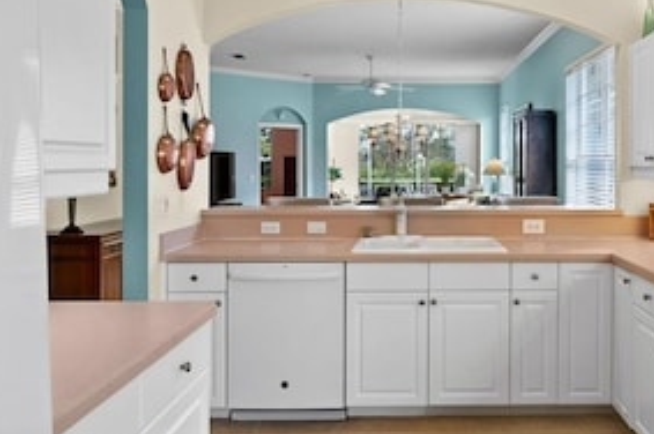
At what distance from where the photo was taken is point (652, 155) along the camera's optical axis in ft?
10.3

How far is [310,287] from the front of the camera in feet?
11.1

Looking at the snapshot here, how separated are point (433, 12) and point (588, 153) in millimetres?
1995

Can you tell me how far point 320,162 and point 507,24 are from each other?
16.6 feet

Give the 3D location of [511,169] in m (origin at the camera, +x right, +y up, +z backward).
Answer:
(2.65, 0.67, -8.93)

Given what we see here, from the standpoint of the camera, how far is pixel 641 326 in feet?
9.14

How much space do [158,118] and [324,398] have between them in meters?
1.61

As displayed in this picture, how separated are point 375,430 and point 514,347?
0.80m

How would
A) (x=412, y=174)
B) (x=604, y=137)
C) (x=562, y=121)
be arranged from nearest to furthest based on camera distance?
1. (x=604, y=137)
2. (x=562, y=121)
3. (x=412, y=174)

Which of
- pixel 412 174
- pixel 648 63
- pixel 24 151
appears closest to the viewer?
pixel 24 151

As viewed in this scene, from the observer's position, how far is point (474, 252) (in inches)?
130

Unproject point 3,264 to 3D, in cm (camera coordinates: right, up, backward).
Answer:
(-40, -6, -91)

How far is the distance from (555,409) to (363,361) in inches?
40.7

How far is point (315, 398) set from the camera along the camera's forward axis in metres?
3.43

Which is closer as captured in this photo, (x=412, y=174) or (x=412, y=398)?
(x=412, y=398)

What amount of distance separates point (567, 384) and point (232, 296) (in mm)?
1756

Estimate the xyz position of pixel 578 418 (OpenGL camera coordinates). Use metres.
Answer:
(1.31, -1.04, -3.29)

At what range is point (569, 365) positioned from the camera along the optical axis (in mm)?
3241

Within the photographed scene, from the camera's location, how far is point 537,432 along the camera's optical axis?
125 inches

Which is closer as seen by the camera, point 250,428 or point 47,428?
point 47,428

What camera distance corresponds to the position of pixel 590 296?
3.19 meters

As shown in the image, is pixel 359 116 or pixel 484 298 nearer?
pixel 484 298

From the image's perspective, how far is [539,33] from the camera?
6.36m
